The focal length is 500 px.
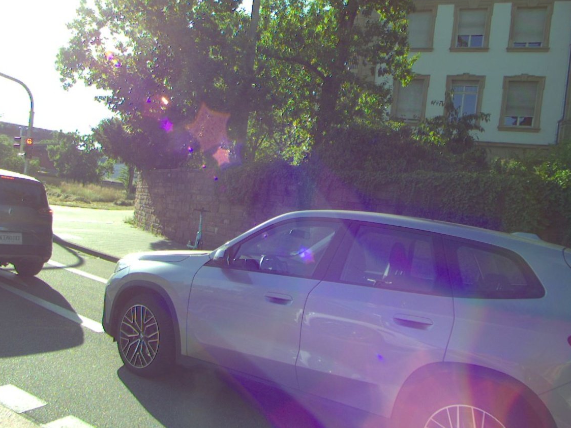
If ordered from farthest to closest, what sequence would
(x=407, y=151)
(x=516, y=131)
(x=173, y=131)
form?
(x=516, y=131) → (x=173, y=131) → (x=407, y=151)

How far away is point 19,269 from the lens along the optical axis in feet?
26.3

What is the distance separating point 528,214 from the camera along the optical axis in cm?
917

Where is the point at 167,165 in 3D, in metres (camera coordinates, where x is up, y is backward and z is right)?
(1.86, -19.64, -4.75)

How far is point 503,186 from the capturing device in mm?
9555

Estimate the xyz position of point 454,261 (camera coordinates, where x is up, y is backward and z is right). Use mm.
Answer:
(-281, -3202, 1030)

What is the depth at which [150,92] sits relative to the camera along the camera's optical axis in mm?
18877

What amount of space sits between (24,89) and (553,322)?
20699 mm

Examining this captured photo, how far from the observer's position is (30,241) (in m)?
7.21

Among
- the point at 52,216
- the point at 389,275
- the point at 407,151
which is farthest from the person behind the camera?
the point at 407,151

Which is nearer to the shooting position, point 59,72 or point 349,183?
point 349,183

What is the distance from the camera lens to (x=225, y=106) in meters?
16.1

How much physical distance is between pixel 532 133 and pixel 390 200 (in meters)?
21.9

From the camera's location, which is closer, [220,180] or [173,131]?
[220,180]

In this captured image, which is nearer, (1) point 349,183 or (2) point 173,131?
(1) point 349,183

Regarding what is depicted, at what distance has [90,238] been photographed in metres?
14.7

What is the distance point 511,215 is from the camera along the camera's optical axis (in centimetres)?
946

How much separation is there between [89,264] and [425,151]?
773 centimetres

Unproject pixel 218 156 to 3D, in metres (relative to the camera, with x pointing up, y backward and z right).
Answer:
(1.65, -14.76, -2.02)

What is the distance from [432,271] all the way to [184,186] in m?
14.0

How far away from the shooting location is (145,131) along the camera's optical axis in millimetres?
19498

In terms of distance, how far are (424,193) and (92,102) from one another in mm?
13433

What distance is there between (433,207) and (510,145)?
21489mm
